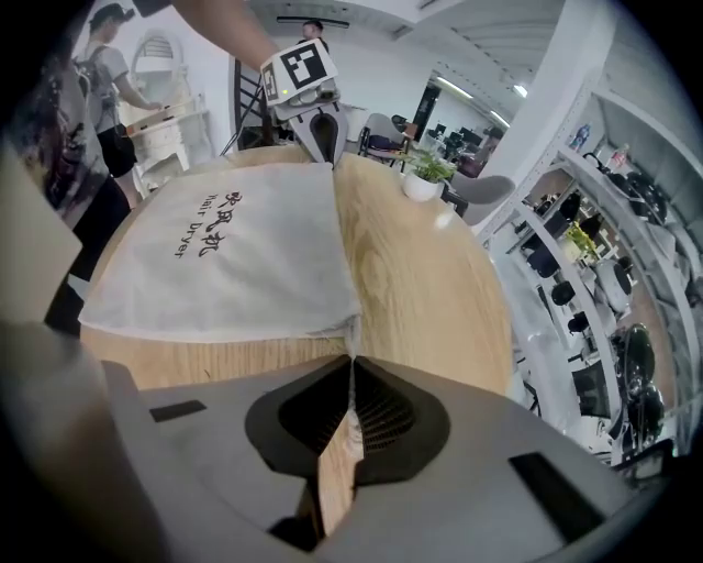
Relative to the camera, the point at (x=236, y=278) sits at a depth of 12cm.
As the crow flies, the thin white drawstring at (x=352, y=344) to the point at (x=291, y=188) is 20cm.
The 3D distance between the point at (x=461, y=251) and the point at (x=458, y=138) comes to 600cm.
Seen from the camera, the thin white drawstring at (x=352, y=344) lies at a depth of 11cm.
